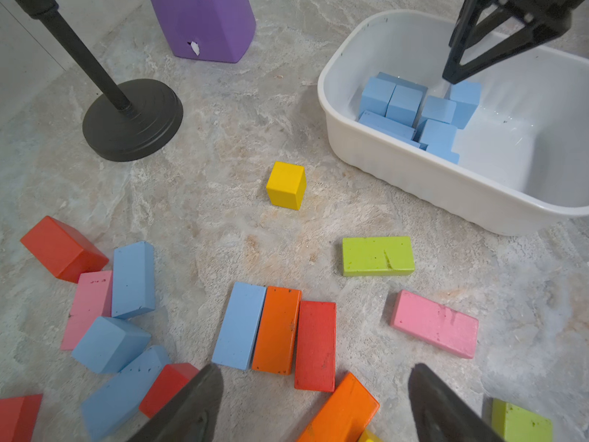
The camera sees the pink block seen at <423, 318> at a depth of 18.9 cm.
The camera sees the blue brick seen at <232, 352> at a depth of 18.5 cm.
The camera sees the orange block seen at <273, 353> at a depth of 18.4 cm.
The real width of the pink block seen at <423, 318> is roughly 2.9 cm.
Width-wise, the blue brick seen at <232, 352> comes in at 2.8 cm.
